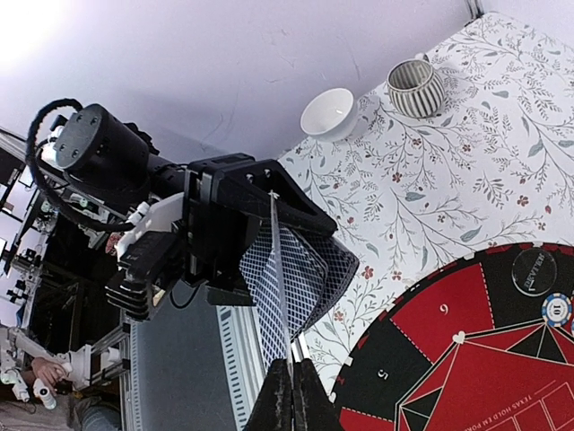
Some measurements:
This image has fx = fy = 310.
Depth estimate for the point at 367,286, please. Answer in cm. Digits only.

42.5

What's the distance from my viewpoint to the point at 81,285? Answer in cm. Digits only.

303.0

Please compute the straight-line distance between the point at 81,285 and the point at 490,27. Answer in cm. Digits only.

408.7

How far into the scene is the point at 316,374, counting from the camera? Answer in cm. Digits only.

7.9

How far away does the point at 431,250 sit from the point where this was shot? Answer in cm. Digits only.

38.9

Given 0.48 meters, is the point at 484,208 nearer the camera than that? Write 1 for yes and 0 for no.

1

